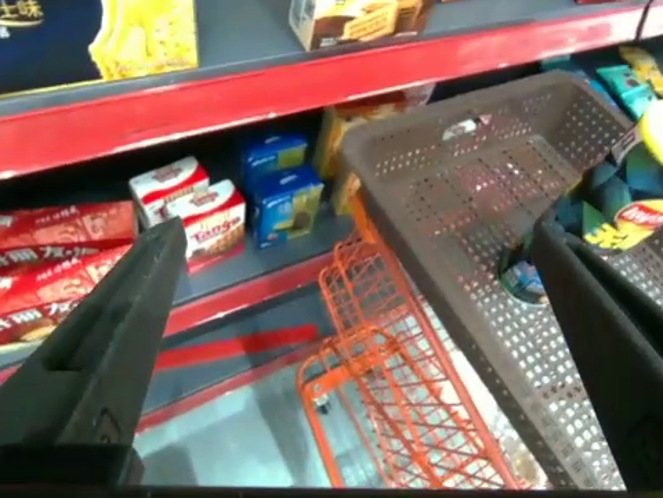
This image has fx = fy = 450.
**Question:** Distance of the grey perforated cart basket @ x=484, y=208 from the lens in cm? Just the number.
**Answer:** 49.3

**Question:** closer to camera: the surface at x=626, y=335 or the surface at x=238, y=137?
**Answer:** surface at x=626, y=335

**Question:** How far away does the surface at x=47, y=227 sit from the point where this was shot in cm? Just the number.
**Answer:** 55.8

